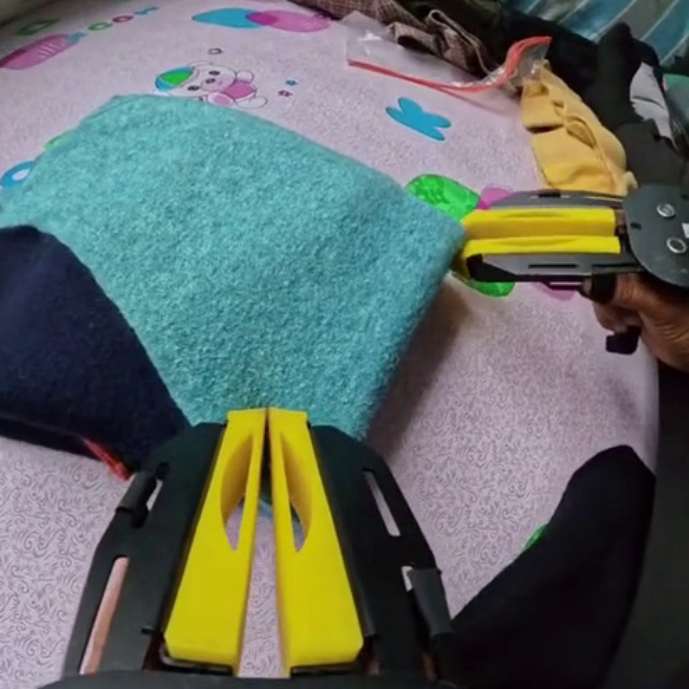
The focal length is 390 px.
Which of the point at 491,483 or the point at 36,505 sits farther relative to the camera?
the point at 491,483

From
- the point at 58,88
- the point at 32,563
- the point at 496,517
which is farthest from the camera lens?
the point at 58,88

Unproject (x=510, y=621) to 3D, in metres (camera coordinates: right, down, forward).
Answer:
(0.114, 0.160, 0.194)

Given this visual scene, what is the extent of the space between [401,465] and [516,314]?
0.196 metres

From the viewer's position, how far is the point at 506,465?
0.937 ft

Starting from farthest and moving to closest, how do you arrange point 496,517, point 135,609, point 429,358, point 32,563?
1. point 429,358
2. point 496,517
3. point 32,563
4. point 135,609

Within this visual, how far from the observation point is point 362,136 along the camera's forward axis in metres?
0.439

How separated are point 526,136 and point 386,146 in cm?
32.9

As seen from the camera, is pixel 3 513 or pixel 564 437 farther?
pixel 564 437

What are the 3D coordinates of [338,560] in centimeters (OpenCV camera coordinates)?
(0.1, 4.4, 7.3)

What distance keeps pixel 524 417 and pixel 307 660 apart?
30.2 cm

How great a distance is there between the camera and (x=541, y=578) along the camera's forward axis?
215 millimetres

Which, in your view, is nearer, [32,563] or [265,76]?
[32,563]

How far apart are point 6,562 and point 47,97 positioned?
55.8 centimetres

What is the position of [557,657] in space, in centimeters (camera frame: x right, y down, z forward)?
(16.1, 19.3, 19.1)

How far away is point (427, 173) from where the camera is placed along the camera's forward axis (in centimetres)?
43.4

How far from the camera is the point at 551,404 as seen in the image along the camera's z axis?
32.8cm

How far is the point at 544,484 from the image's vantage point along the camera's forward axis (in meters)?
0.289

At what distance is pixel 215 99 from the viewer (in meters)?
0.420

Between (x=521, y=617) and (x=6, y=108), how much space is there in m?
0.760

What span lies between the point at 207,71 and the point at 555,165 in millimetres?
496

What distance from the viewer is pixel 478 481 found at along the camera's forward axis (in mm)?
271

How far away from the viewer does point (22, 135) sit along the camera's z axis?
0.327m
